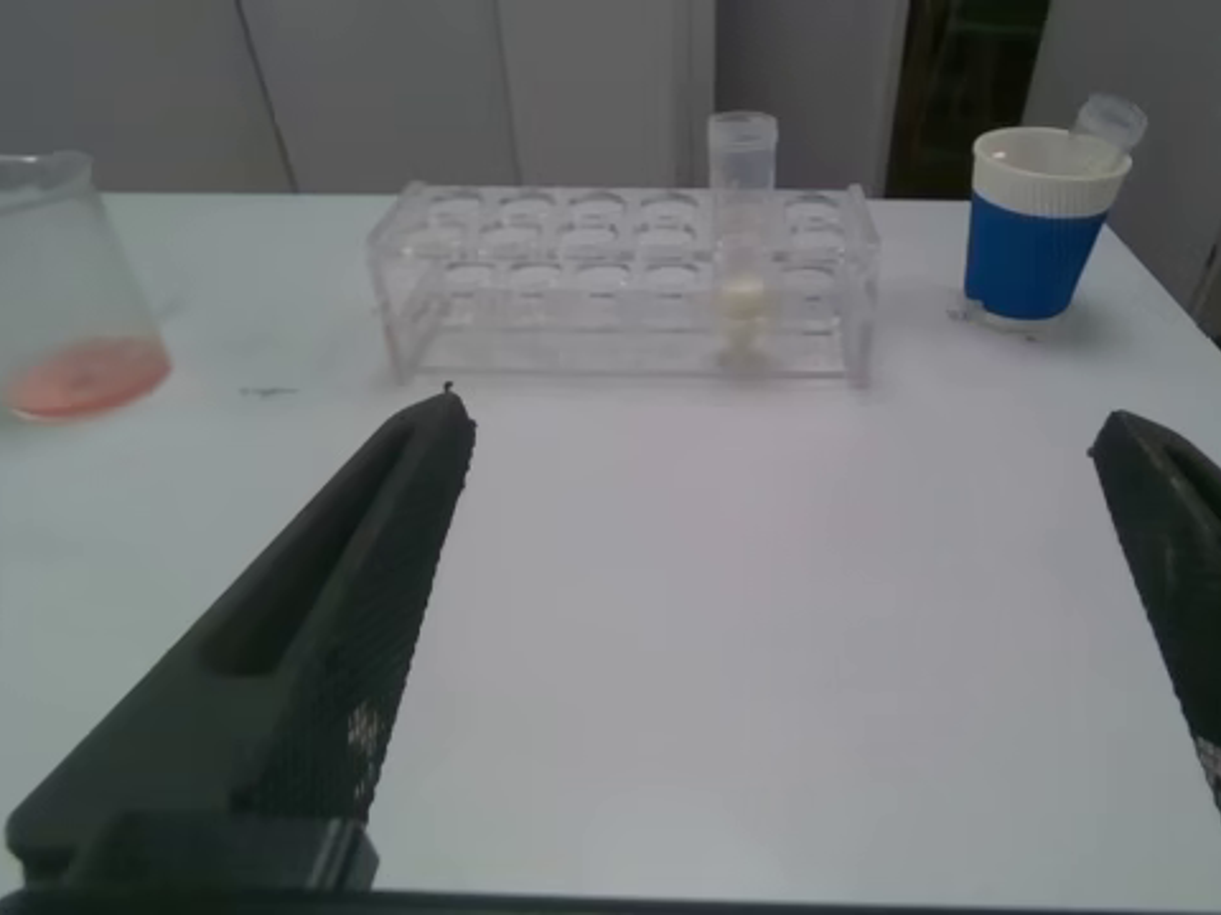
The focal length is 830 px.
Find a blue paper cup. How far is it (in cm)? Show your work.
Location: (1016, 288)
Edge pixels: (1040, 326), (1054, 131)
Size in the image = √((1054 − 1040)² + (326 − 131)²) = 196 px
True size ≈ 10.4 cm
Depth = focal length × true size ÷ size in the image = 830 × 10.4 ÷ 196 = 44.0 cm
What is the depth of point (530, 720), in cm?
26.8
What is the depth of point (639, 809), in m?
0.245
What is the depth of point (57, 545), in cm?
32.8
